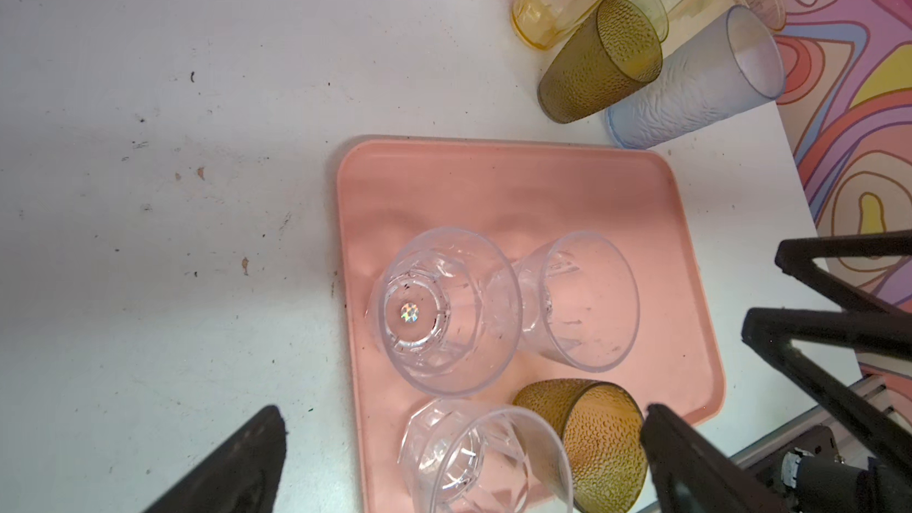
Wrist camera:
If this photo were printed and then turned round through a full circle, which side would the dimpled olive-brown tumbler @ (609, 61) be on, right or left?
1) right
2) left
=> 1
Where, right or left, would the dimpled olive-brown tumbler @ (609, 61) be in a left-right mirrored copy of the picture?
1) left
2) right
=> 1
